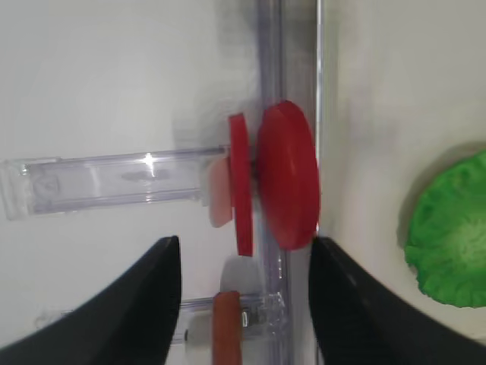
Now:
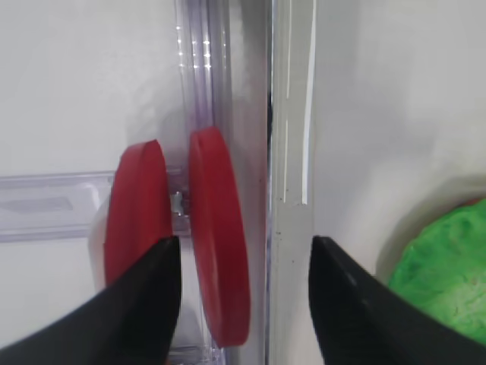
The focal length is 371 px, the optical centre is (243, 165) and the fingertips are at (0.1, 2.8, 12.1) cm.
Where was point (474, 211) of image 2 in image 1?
[471, 163]
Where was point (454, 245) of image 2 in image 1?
[457, 191]
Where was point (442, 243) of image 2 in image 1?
[448, 190]
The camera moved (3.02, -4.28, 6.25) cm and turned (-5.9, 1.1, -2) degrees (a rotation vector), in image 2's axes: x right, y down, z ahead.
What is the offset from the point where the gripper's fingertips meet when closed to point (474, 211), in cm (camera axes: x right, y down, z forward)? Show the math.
Same point in image 1: (471, 163)
Lens distortion: small
Corrected for the turn = (471, 163) rotated by (5.9, -1.1, 2) degrees = (463, 133)
Shift in y = 133 − 211 = -78 px
Pixels from centre = 133 − 165 = -32 px
Depth = (focal length × move down − pixels from centre × move ahead) ÷ shift = (371 × (-4.28) − (-32) × 6.25) ÷ (-78) = (-1587.88 − (-200)) ÷ (-78) = -1387.88 ÷ (-78) = 17.8 cm
Right of the camera ≈ 10.9 cm
Down from the camera ≈ 2.2 cm
From the fingertips = (right, down, depth) − fingertips = (10.9, 2.2, 17.8) − (0.1, 2.8, 12.1) = (10.8, -0.6, 5.7) cm
Between the fingers? no
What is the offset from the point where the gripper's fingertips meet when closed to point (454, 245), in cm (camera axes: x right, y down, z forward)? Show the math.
Same point in image 1: (457, 191)
Lens distortion: small
Corrected for the turn = (457, 191) rotated by (5.9, -1.1, 2) degrees = (447, 160)
Shift in y = 160 − 245 = -85 px
Pixels from centre = 160 − 165 = -5 px
Depth = (focal length × move down − pixels from centre × move ahead) ÷ shift = (371 × (-4.28) − (-5) × 6.25) ÷ (-85) = (-1587.88 − (-31.25)) ÷ (-85) = -1556.63 ÷ (-85) = 18.3 cm
Right of the camera ≈ 10.2 cm
Down from the camera ≈ 3.9 cm
From the fingertips = (right, down, depth) − fingertips = (10.2, 3.9, 18.3) − (0.1, 2.8, 12.1) = (10.1, 1.1, 6.2) cm
Between the fingers? no
